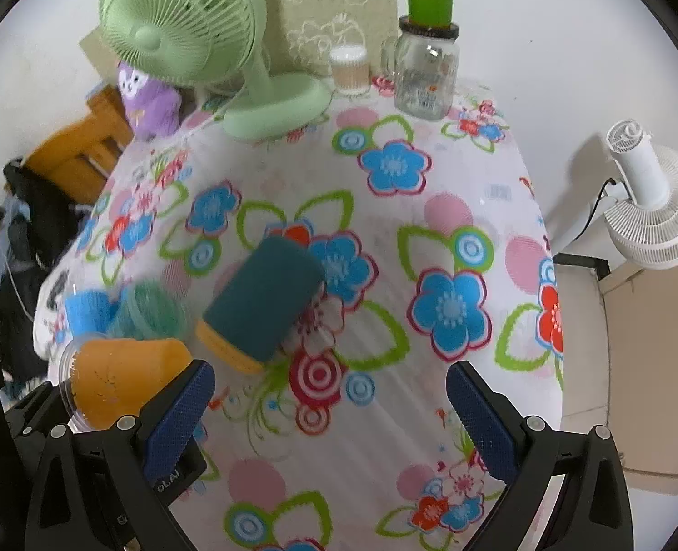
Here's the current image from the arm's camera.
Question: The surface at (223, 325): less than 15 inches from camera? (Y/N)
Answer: Y.

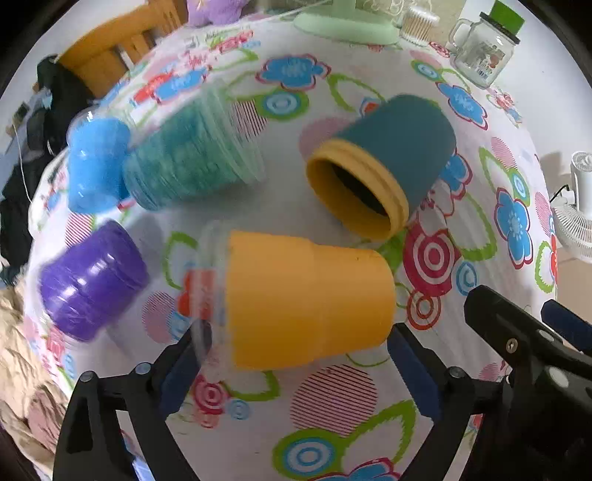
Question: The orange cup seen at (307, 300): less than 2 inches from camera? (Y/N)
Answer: N.

